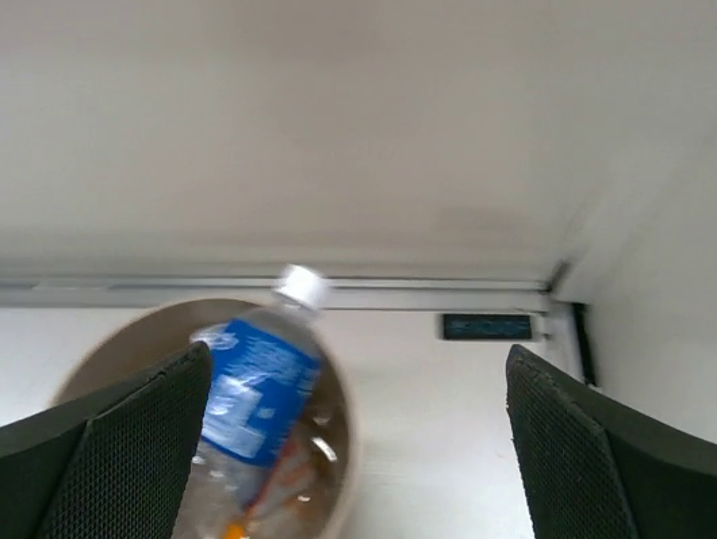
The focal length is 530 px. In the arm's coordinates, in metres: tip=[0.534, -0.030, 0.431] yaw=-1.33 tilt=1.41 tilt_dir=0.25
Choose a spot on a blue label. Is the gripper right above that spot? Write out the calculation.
Blue label: at (263, 381)
Going straight down, the gripper lands at: (376, 528)
Error right in the image ≈ -0.064 m
Error up in the image ≈ 0.052 m
Image right, in the arm's axes = (cos(yaw), sin(yaw)) = (cos(-1.33), sin(-1.33)) = (0.238, -0.971)
Image up, in the arm's axes = (-sin(yaw), cos(yaw)) = (0.971, 0.238)
Move = error right × image right + error up × image up = -0.064 × (0.238, -0.971) + 0.052 × (0.971, 0.238) = (0.035, 0.075) m
New position = tip + move = (0.534, -0.030) + (0.035, 0.075) = (0.569, 0.045) m
Length of the move = √(0.035² + 0.075²) = 0.083 m
Lined up (within 0.02 m)? 0.083 ≥ 0.02, so no
